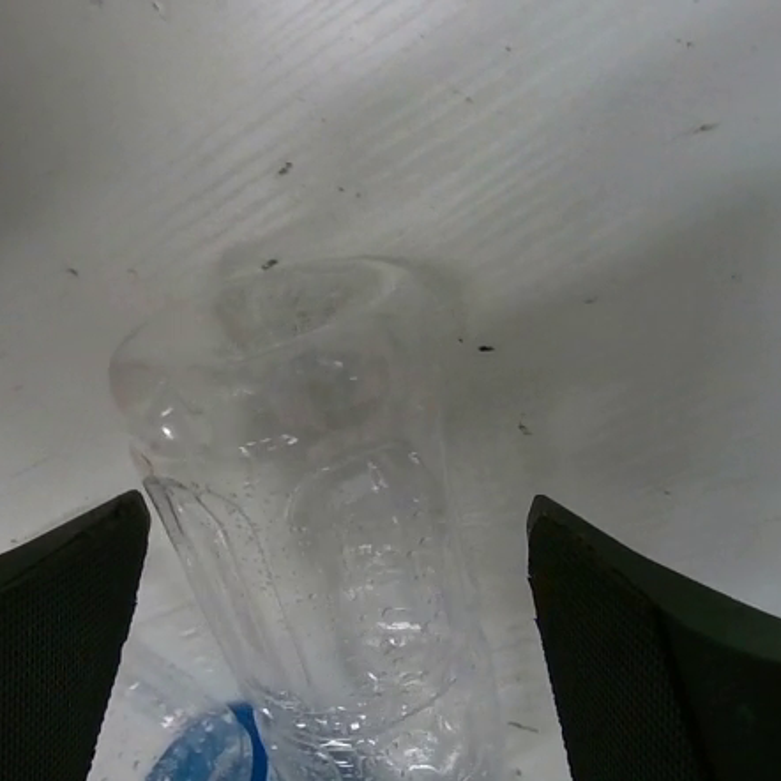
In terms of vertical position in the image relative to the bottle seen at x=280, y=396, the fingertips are further down.
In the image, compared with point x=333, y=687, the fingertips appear higher.
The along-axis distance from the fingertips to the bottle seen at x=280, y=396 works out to 3 centimetres.
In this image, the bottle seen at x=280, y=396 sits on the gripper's left.
